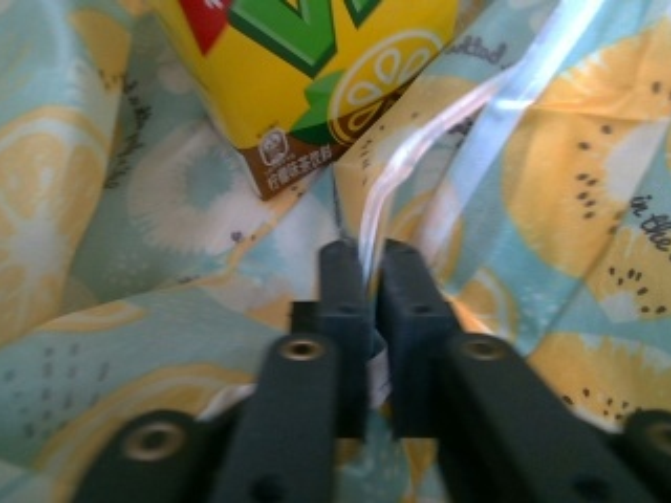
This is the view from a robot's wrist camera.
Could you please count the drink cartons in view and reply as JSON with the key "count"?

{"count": 1}

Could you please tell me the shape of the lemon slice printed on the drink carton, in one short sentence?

The printed lemon slice is round.

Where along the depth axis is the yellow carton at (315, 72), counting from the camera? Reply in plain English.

It's roughly 105 mm from the lens.

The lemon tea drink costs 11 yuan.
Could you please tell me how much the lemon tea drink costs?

11 yuan

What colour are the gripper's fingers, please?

Black

